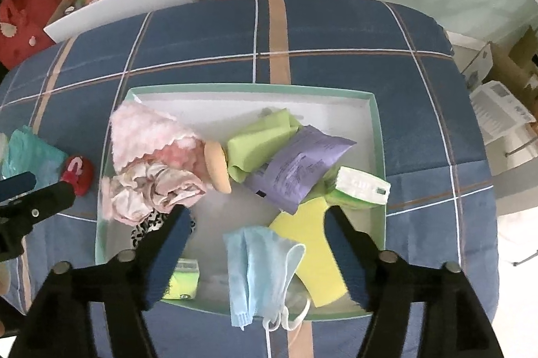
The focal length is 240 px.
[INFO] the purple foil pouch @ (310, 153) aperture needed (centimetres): 4.4
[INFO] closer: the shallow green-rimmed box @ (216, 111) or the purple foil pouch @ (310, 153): purple foil pouch
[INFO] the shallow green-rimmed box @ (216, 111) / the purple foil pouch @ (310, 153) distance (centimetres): 12.6
